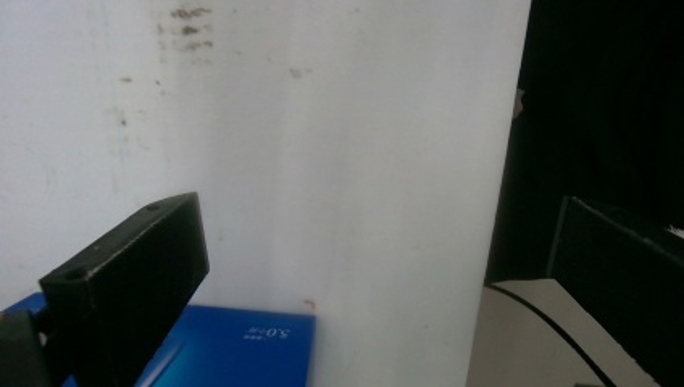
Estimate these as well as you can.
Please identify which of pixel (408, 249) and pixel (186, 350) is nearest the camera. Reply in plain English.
Pixel (186, 350), by the look of it.
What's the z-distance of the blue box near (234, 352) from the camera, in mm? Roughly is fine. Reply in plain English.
The depth is 250 mm.
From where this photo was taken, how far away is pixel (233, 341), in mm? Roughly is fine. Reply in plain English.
The camera is 261 mm from pixel (233, 341).
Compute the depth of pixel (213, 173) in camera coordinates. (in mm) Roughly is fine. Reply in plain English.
Depth: 274 mm.
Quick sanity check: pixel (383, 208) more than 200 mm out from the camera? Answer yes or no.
Yes.
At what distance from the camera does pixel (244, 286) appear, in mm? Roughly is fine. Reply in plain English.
It's about 296 mm away.
